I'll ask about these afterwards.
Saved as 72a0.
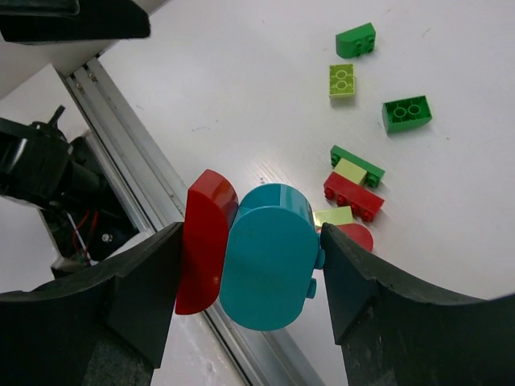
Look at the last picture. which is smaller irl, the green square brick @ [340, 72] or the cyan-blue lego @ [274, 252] The green square brick.
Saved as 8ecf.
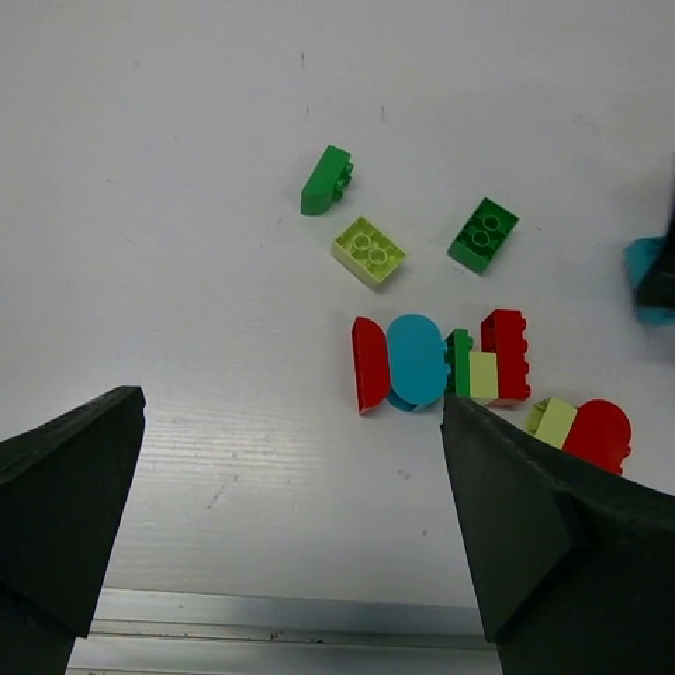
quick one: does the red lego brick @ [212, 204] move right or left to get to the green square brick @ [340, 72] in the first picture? Right.
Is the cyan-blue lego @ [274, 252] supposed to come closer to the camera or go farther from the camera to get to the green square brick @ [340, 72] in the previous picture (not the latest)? Farther.
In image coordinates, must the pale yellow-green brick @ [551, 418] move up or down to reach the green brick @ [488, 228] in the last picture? Up.
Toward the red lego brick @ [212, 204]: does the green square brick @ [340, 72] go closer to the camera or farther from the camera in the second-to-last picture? Closer.
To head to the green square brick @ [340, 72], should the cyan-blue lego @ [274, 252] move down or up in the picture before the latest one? Up.
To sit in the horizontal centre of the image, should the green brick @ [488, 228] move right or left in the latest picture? Left.
